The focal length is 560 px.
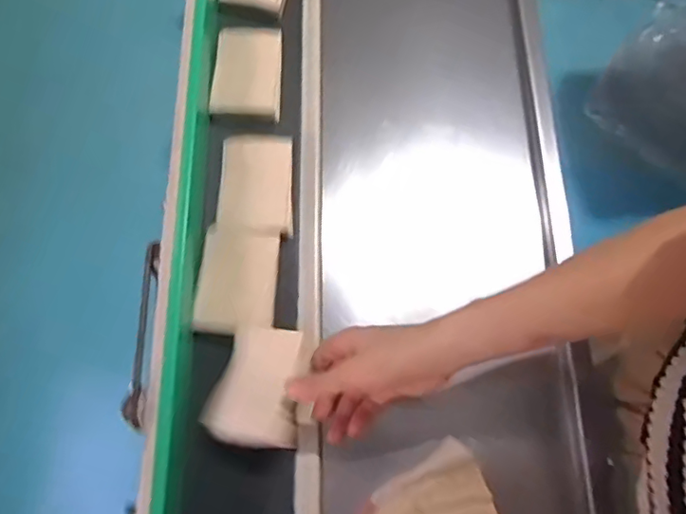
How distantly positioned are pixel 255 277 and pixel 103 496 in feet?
2.622

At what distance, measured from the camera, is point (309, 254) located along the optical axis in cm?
59.0

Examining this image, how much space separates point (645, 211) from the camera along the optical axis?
4.513 ft

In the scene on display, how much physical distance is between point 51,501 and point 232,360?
0.751 meters

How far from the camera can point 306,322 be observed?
56.0cm

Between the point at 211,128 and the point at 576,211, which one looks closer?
the point at 211,128

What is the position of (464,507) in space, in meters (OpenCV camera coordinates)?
(0.093, 0.193, 0.435)

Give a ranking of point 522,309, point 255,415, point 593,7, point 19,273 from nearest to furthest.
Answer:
point 522,309
point 255,415
point 19,273
point 593,7

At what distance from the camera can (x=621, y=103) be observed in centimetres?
151.0

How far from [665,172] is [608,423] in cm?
114.2

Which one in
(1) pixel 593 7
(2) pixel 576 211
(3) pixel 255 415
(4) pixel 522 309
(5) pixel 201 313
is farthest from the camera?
(1) pixel 593 7

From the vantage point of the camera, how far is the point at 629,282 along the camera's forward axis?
0.388m

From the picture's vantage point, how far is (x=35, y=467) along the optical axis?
0.968 m

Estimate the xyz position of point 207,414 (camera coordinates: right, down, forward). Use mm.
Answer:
(-119, 138, 488)

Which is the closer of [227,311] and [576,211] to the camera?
[227,311]

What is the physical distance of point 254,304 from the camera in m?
0.538

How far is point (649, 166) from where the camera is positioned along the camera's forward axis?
1.449 m

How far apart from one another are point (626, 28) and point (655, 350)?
4.886 ft

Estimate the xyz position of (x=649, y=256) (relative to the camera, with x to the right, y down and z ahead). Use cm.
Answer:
(20.4, 0.0, 38.1)

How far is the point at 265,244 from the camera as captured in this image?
557 millimetres

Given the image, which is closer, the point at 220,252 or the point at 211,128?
the point at 220,252

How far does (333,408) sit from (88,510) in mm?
791

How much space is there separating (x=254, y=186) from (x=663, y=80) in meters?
1.380
